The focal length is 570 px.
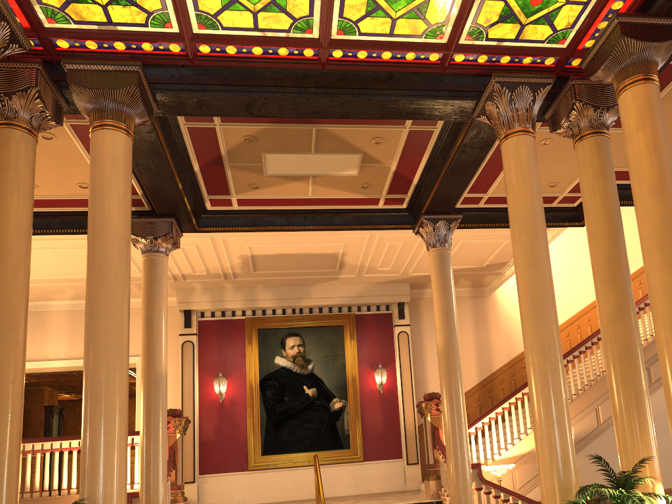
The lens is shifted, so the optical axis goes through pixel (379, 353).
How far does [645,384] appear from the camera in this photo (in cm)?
543

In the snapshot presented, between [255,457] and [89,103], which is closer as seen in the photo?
[89,103]

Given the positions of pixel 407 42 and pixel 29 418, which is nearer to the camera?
pixel 407 42

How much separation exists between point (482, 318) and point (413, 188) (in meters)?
6.34

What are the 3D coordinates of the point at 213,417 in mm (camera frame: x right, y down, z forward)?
(-3674, 1399, 12596)

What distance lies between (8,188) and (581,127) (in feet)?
17.9

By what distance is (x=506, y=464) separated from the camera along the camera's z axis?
9192 mm

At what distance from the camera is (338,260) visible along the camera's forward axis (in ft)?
38.2

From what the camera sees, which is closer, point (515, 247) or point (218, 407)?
point (515, 247)

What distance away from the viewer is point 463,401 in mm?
8458

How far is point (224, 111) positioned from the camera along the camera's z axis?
5906 millimetres

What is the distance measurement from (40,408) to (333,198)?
410 inches

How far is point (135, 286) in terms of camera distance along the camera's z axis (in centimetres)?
1223

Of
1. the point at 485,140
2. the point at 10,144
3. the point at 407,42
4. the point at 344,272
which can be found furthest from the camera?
the point at 344,272

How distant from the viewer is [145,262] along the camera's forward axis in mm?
8131

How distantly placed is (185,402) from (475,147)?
848 cm

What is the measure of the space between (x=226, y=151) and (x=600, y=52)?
4.40 metres

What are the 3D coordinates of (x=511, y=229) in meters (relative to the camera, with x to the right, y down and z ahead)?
(1.29, -1.24, 5.71)

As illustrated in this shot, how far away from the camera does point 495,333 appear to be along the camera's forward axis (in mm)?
14233

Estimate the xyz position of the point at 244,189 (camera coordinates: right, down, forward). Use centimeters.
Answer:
(-199, -236, 818)

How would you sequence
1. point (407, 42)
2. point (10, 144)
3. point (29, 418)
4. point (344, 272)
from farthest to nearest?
point (29, 418), point (344, 272), point (407, 42), point (10, 144)

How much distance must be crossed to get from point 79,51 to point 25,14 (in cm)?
56

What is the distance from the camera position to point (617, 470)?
10.0m
